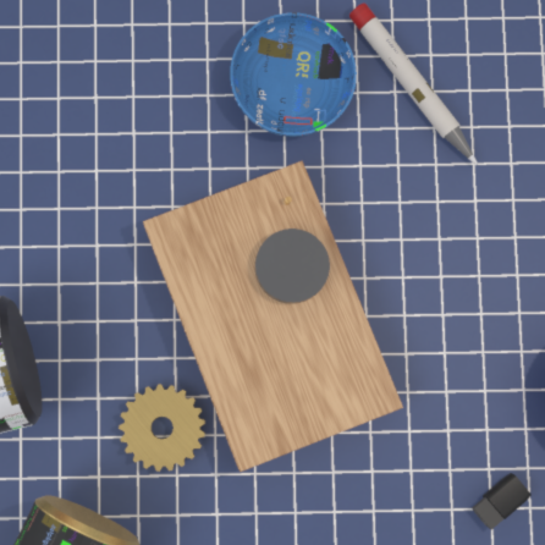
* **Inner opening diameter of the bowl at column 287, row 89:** 8.3 cm
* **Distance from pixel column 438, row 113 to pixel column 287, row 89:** 10.5 cm
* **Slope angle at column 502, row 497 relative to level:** 1°
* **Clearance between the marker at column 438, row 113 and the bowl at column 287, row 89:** 2.1 cm
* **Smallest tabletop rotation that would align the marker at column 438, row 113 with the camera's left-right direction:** 53°
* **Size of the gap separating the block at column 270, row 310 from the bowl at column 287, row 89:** 1.9 cm
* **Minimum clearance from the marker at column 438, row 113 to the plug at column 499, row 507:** 21.1 cm
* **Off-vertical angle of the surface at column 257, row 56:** 59°
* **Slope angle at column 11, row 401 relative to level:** 39°
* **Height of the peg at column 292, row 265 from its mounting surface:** 1.0 cm
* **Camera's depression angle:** 81°
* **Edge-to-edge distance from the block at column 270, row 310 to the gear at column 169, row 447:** 0.9 cm
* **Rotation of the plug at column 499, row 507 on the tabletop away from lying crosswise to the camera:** 40°
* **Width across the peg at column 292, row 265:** 4.8 cm
